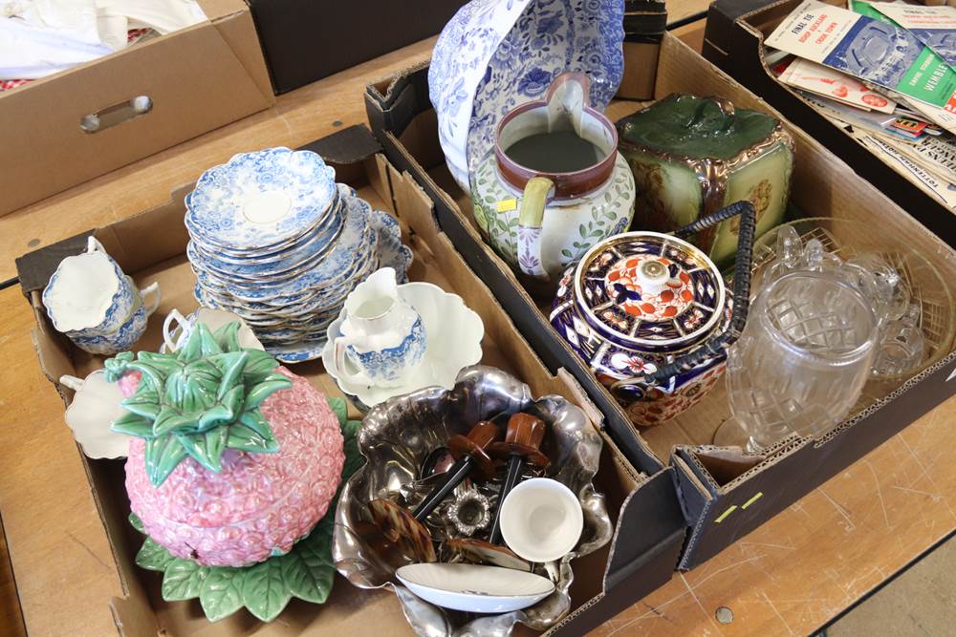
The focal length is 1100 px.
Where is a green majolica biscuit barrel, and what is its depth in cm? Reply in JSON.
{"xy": [706, 167], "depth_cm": 111.1}
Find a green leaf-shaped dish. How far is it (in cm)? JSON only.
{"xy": [261, 576], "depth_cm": 96.1}
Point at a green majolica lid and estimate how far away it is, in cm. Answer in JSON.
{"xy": [694, 128], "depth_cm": 116.1}
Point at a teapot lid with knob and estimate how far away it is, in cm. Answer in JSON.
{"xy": [650, 292], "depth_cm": 99.7}
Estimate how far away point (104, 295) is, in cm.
115.0
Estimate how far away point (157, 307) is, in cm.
121.4
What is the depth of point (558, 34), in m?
1.21
